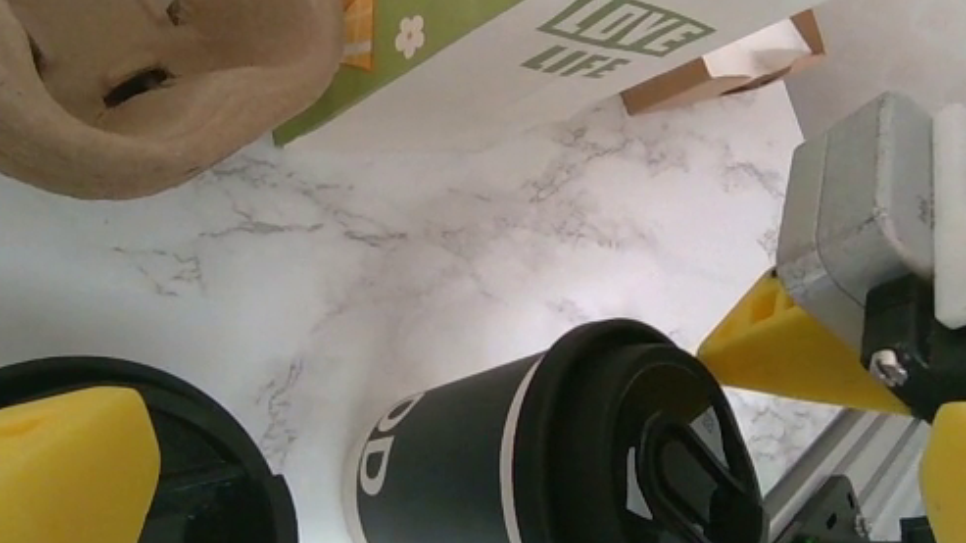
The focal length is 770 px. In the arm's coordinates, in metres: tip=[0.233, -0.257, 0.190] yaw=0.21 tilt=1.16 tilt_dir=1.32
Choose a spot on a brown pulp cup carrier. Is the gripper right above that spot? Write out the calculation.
Brown pulp cup carrier: pixel (124, 2)
Going straight down, the gripper lands at: (207, 479)
Error right in the picture ≈ -0.031 m
Error up in the picture ≈ 0.134 m
Picture right, in the arm's axes = (cos(yaw), sin(yaw)) = (cos(0.21), sin(0.21)) = (0.978, 0.208)
Picture up, in the arm's axes = (-sin(yaw), cos(yaw)) = (-0.208, 0.978)
Move = error right * picture right + error up * picture up = -0.031 * (0.978, 0.208) + 0.134 * (-0.208, 0.978) = (-0.058, 0.125) m
Target = tip + move = (0.233, -0.257) + (-0.058, 0.125) = (0.175, -0.132) m
Distance to move = sqrt((-0.058)^2 + 0.125^2) = 0.138 m
Lined up (within 0.02 m)? 0.138 >= 0.02, so no
